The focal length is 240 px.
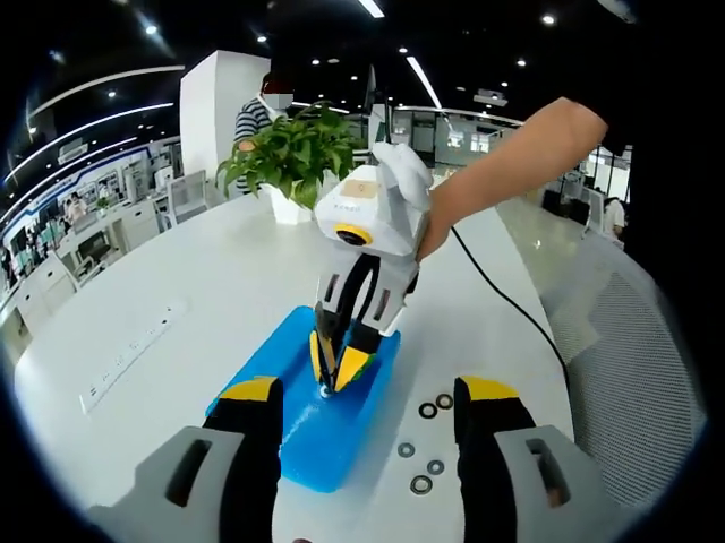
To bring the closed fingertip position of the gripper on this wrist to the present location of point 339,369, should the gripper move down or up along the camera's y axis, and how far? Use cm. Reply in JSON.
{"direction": "down", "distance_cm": 2.5}

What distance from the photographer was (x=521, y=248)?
2.451 meters

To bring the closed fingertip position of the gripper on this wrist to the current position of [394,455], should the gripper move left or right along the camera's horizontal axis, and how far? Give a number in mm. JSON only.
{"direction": "right", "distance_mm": 21}

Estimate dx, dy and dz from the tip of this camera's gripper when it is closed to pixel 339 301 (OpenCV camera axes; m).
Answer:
(-0.028, -0.033, 0.092)

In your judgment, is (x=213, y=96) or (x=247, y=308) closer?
(x=247, y=308)

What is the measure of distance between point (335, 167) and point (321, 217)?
1.466 ft

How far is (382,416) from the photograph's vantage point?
0.201 meters

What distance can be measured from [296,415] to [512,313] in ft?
1.085

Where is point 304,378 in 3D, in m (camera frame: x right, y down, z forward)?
(-0.068, 0.115, 0.235)

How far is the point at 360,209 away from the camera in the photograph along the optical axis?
146 millimetres

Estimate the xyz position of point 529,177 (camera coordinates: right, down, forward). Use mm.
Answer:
(171, -100, 195)

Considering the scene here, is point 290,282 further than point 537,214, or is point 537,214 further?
point 537,214

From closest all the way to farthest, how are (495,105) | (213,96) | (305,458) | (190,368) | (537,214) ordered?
(305,458) < (190,368) < (213,96) < (537,214) < (495,105)

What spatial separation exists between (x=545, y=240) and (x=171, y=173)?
17.174 ft

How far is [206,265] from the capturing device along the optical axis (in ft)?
1.495

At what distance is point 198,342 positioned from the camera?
26.6 cm

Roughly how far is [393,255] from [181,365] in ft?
0.984

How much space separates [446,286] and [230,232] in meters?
0.605

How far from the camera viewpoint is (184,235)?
0.628m

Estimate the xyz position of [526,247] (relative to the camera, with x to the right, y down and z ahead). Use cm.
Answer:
(197.7, -31.0, 249.2)

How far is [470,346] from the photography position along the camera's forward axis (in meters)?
0.273

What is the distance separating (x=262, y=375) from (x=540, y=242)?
3523mm

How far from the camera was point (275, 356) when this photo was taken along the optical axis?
8.89 inches

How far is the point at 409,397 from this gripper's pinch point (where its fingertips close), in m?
0.131

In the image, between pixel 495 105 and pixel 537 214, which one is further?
pixel 495 105

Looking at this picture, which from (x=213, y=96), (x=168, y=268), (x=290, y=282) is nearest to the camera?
(x=290, y=282)

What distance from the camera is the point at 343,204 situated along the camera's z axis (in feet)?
0.490
